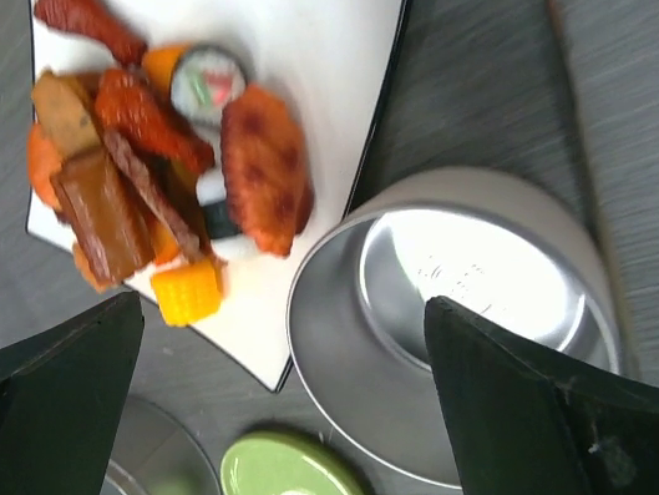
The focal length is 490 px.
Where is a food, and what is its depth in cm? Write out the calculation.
Pixel: (263, 146)
Opposite edges: (253, 84), (278, 255)
Span in the image = sqrt((278 - 253)**2 + (255 - 84)**2) = 173 px
Real span ~ 7.5 cm
Depth = focal length * real span / span in the image = 490 * 7.5 / 173 = 21.2 cm
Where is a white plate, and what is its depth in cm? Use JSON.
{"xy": [313, 18], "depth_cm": 19.8}
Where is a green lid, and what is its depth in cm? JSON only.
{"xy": [288, 489], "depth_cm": 32.4}
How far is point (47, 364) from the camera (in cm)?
9.3
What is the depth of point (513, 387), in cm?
9.1
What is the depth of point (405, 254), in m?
0.233
